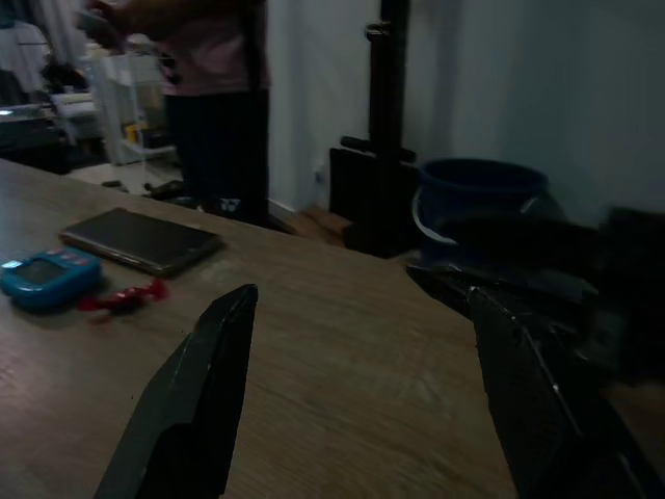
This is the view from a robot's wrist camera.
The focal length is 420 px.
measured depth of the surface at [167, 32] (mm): 884
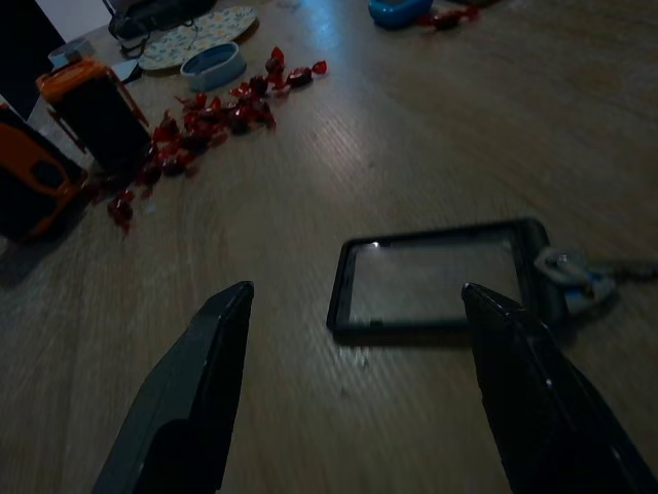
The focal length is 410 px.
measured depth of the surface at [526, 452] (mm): 75
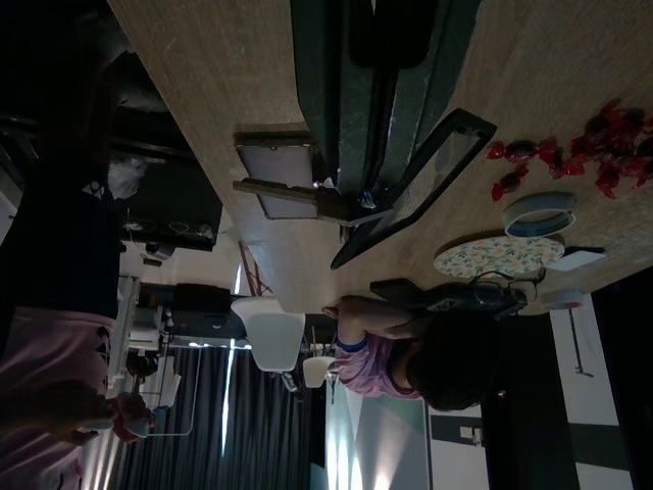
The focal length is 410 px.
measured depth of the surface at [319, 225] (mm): 538
